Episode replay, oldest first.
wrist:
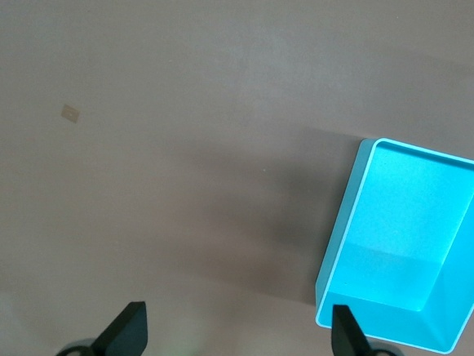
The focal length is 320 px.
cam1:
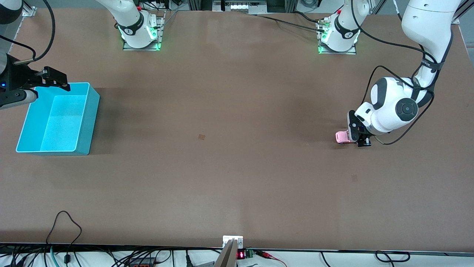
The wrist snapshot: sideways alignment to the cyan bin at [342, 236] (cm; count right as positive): 13.3
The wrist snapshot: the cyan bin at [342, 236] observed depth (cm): 47.1
